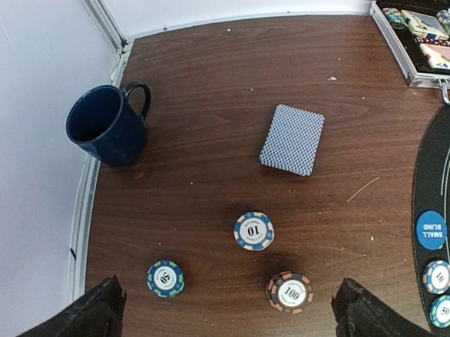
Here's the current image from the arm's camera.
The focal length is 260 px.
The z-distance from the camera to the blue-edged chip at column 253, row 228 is 0.26 m.
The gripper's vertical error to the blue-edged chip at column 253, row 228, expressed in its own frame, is 0.08 m down.
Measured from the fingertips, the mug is 0.33 m away.
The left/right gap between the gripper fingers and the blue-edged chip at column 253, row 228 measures 0.03 m to the right.
